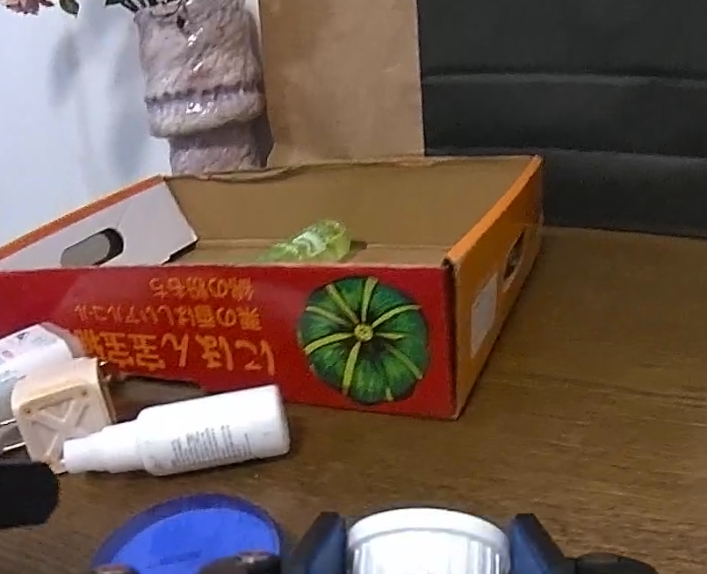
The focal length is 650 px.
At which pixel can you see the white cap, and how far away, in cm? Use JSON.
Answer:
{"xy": [427, 567], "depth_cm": 12.4}

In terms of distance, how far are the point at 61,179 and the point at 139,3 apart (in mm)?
431

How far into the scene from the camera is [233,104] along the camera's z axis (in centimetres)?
68.2

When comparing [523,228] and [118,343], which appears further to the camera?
[523,228]

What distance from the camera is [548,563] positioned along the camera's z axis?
99mm

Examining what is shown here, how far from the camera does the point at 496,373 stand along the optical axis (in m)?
0.307

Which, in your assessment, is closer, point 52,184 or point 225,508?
point 225,508

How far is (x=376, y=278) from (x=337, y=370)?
0.168ft

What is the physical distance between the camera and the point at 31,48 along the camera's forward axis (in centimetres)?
94.1

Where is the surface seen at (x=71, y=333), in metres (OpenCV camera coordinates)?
(-0.163, 0.022, 0.351)

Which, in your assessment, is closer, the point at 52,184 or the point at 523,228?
the point at 523,228

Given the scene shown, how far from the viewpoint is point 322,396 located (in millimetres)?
295

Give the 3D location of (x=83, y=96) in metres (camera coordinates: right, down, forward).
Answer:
(-0.417, -0.301, 0.917)

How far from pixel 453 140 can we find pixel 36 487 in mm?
460

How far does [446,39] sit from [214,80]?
0.265m

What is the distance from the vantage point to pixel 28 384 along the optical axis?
0.895 feet

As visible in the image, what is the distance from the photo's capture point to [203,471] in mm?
262

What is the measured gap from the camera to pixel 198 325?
0.306m
